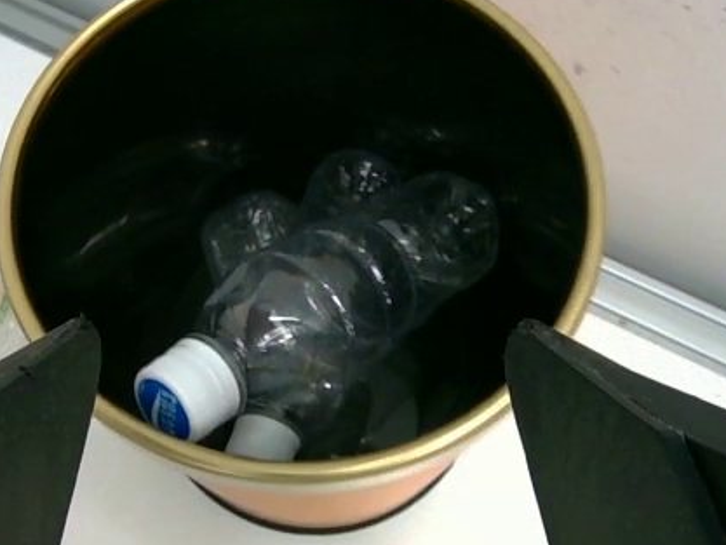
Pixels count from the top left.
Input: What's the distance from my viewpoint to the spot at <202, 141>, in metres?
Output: 0.369
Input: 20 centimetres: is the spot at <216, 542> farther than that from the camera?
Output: Yes
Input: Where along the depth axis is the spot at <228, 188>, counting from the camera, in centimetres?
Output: 41.3
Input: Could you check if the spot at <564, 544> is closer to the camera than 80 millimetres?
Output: No
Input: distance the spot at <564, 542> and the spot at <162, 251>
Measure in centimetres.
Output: 32.1
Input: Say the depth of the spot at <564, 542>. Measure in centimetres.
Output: 12.2
